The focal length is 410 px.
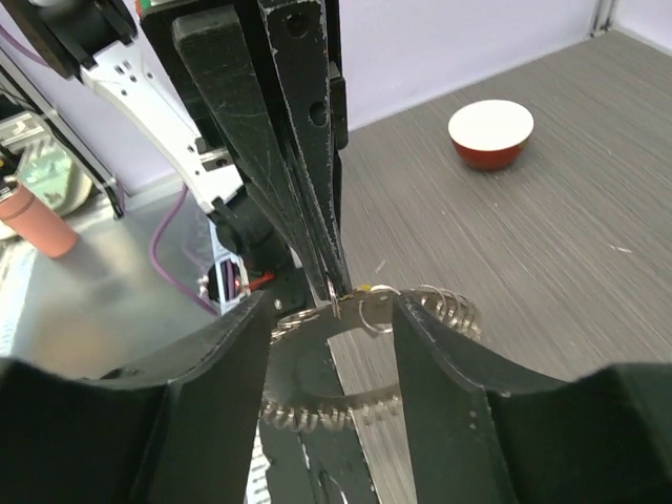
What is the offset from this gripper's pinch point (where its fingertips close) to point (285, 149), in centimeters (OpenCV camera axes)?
(-1.8, -5.9, 1.6)

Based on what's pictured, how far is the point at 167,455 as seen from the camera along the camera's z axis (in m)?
0.06

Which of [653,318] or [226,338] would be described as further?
[653,318]

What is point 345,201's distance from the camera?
0.65m

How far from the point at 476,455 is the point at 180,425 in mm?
45

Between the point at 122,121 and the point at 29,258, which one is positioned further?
the point at 29,258

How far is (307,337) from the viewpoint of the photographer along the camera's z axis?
7.50 inches

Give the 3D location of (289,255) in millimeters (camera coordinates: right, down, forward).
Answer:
(-69, 6, 592)

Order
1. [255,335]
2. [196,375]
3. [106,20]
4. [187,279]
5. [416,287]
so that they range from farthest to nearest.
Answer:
[187,279]
[416,287]
[106,20]
[255,335]
[196,375]

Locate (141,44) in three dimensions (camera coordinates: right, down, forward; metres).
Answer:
(-0.212, -0.223, 0.438)

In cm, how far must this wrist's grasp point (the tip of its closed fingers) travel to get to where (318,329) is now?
4.5

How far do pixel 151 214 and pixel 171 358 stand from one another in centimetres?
72.7

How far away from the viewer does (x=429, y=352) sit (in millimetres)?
88

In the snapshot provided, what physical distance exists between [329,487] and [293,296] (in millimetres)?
235

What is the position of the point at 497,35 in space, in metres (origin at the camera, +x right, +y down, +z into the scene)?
(0.304, -0.412, 0.775)

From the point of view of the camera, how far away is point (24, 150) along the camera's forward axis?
1.02 metres

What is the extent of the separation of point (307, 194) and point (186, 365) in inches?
4.12

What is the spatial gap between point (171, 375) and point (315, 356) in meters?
0.44

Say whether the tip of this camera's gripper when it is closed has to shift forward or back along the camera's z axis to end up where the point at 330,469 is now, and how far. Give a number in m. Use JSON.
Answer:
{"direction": "forward", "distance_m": 0.265}

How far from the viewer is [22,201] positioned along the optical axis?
650 mm

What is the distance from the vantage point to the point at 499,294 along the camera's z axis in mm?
490

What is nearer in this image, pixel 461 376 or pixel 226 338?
pixel 461 376

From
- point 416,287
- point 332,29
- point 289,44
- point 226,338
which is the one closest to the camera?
point 226,338

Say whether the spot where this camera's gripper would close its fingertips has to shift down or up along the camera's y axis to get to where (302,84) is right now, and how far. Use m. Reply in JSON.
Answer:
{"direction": "up", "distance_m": 0.080}

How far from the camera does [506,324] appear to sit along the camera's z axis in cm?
46.5

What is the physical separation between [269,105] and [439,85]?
743 millimetres

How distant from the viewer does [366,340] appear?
1.618ft
